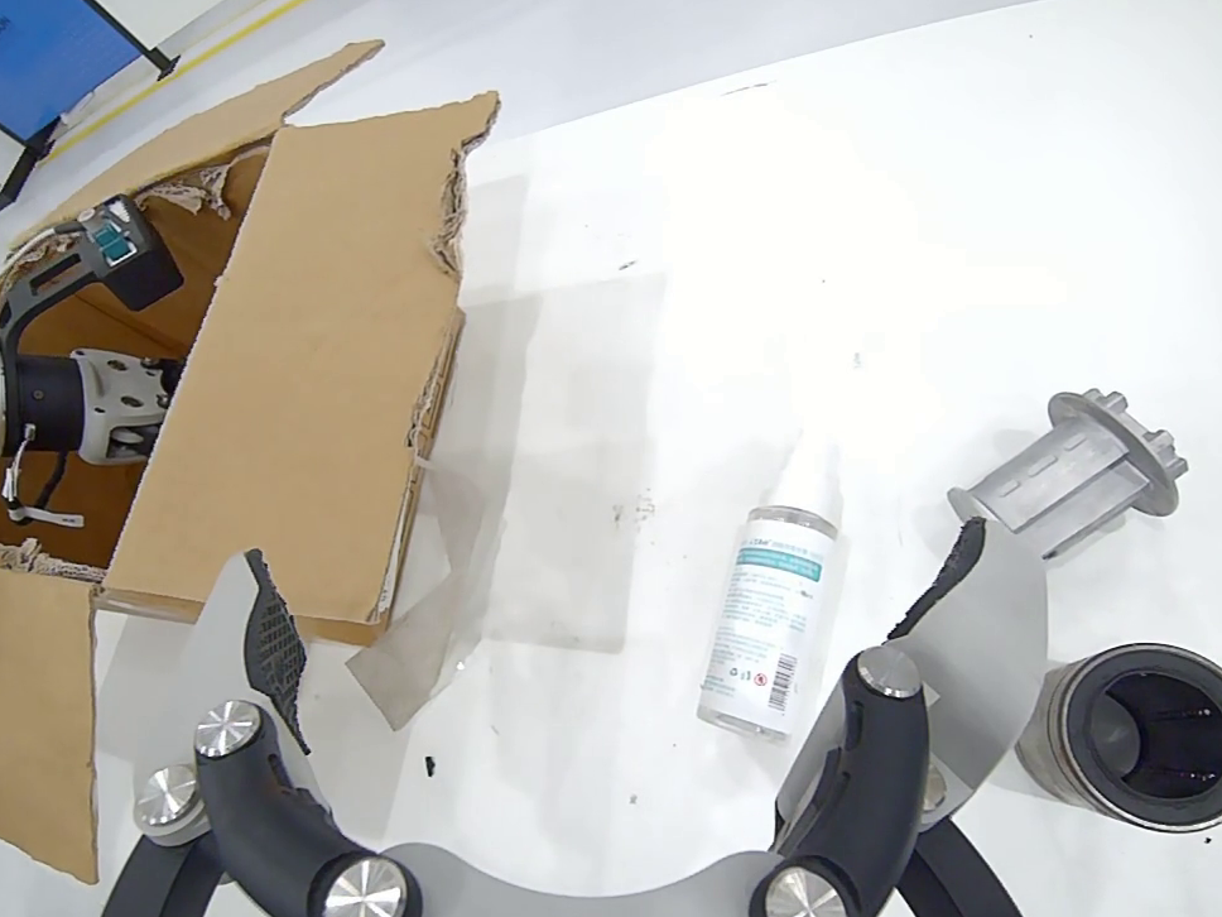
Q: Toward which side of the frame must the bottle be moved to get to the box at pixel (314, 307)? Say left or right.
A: left
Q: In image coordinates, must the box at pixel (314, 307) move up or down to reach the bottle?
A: down
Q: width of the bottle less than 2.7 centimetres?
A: Nope
